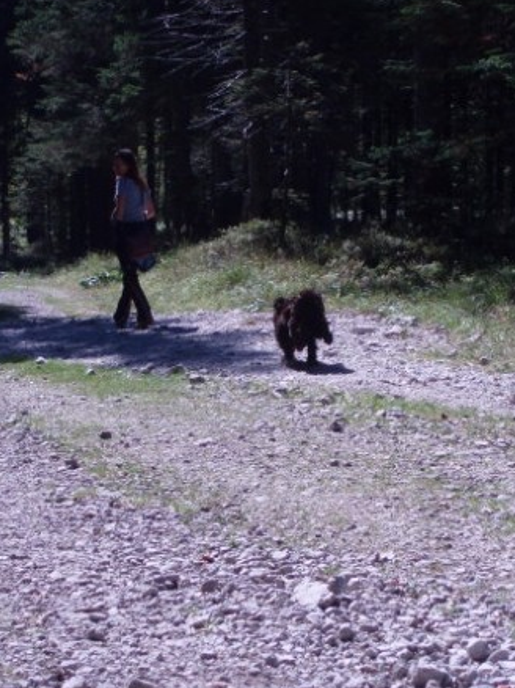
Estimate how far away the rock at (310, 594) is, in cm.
596.5
